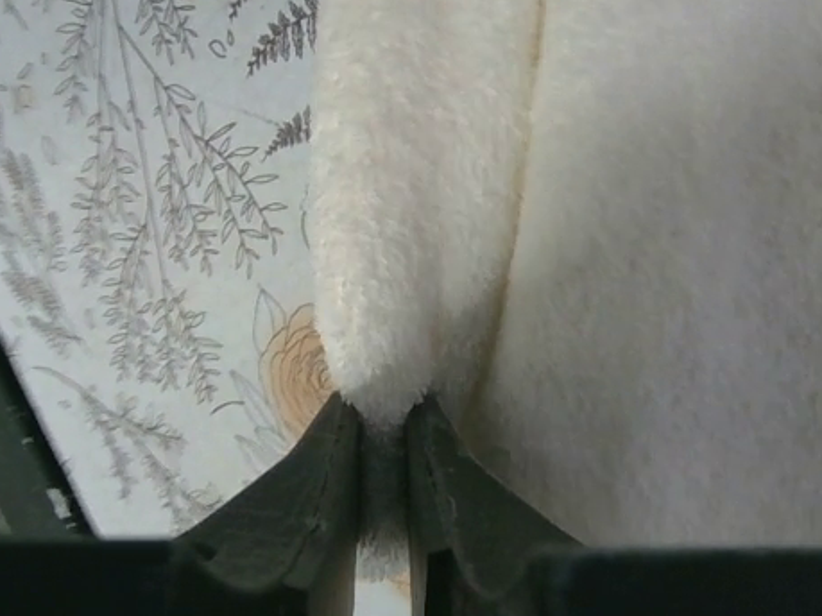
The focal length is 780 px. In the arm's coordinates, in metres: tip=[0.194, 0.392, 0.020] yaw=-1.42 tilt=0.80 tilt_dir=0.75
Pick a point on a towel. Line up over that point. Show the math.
Towel: pixel (726, 221)
Spot straight below the gripper: (412, 388)
Error right in the image ≈ 0.057 m
Error up in the image ≈ 0.038 m
Image right, in the arm's axes = (cos(yaw), sin(yaw)) = (cos(-1.42), sin(-1.42)) = (0.150, -0.989)
Image up, in the arm's axes = (-sin(yaw), cos(yaw)) = (0.989, 0.150)
Move = error right × image right + error up × image up = 0.057 × (0.150, -0.989) + 0.038 × (0.989, 0.150) = (0.046, -0.051) m
Goal = tip + move = (0.194, 0.392) + (0.046, -0.051) = (0.240, 0.341) m
Length of the move = √(0.046² + (-0.051)²) = 0.069 m
Lined up before moving (within 0.02 m)? 0.069 ≥ 0.02, so no
